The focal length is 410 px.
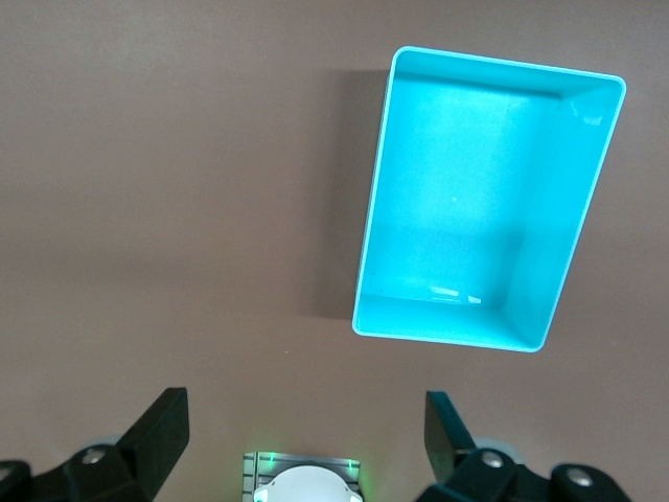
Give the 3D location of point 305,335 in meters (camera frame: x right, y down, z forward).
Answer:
(-0.047, 0.123, 0.603)

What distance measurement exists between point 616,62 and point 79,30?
0.648 meters

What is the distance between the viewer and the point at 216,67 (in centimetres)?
48.9

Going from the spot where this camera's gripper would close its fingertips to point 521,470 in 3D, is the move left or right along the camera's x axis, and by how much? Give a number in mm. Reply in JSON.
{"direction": "right", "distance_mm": 59}

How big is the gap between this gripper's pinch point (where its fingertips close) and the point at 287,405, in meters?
0.516

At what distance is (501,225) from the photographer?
55.3 centimetres

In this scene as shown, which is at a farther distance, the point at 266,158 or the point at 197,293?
the point at 197,293

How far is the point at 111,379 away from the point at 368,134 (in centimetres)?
53.4

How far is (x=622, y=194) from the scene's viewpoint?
542 millimetres

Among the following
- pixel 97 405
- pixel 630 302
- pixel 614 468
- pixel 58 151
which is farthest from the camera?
pixel 614 468

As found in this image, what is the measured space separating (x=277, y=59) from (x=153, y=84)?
0.514 feet

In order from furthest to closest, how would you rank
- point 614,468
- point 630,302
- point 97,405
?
point 614,468 → point 97,405 → point 630,302

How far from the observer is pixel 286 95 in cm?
50.0

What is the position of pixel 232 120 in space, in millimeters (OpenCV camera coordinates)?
(-132, -166, 508)

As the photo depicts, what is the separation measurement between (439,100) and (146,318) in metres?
0.506

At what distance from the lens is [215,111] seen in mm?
504

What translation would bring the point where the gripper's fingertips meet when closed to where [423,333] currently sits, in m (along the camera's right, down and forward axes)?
(0.118, 0.040, 0.337)

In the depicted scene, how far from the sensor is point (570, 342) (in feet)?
2.009

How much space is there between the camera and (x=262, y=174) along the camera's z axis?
529 millimetres

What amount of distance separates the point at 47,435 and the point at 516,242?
0.794 meters

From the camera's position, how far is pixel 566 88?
0.460 metres

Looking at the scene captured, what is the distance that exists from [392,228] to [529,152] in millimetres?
202

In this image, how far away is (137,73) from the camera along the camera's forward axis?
19.27 inches

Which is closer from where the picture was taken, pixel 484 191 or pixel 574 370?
pixel 484 191

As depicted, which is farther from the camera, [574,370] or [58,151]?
[574,370]

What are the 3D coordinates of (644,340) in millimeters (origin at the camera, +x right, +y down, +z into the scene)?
(470, 134, 613)

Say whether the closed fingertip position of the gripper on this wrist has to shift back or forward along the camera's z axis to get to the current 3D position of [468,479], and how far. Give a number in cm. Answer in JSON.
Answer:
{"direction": "back", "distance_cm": 6.7}
